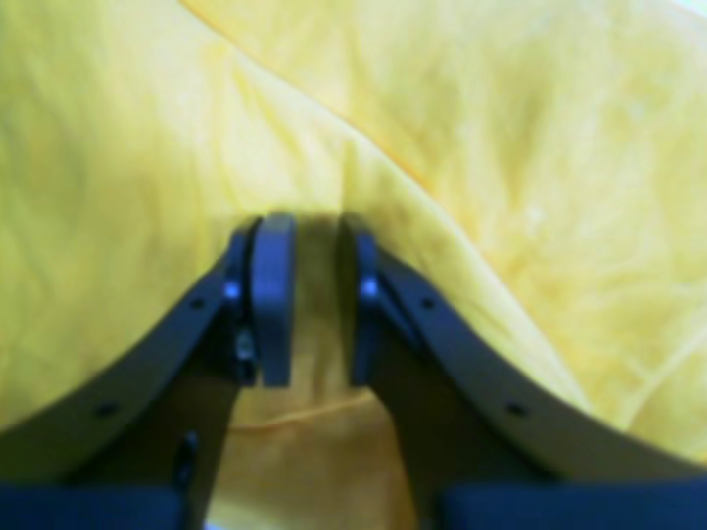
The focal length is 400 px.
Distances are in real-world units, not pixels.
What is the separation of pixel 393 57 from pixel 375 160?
40 mm

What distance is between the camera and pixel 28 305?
0.479 feet

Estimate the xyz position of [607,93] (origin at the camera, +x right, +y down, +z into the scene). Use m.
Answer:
(0.089, -0.061, 0.151)

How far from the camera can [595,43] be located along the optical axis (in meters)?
0.151

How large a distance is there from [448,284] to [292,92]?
91 mm

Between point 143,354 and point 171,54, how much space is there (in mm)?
115

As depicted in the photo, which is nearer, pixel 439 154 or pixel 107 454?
pixel 107 454

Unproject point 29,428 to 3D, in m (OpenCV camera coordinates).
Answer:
(-0.056, 0.028, 0.064)

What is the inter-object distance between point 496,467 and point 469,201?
98 millimetres

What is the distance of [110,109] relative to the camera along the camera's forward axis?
0.460ft

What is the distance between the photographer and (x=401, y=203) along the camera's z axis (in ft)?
0.487

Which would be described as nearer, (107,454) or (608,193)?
(107,454)

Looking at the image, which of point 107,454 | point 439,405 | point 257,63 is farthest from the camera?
point 257,63

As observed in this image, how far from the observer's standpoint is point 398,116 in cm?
15.3

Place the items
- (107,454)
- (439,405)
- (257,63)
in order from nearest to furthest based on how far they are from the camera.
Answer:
(107,454)
(439,405)
(257,63)

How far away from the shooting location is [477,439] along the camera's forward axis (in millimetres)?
79

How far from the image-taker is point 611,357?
157 mm

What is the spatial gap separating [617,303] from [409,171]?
0.090m

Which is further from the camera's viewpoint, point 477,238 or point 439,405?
point 477,238

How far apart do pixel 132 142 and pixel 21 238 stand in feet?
0.195

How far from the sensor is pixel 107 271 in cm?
14.9

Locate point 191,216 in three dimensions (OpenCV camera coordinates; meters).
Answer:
(-0.062, -0.018, 0.148)

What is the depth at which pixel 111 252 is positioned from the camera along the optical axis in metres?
0.148
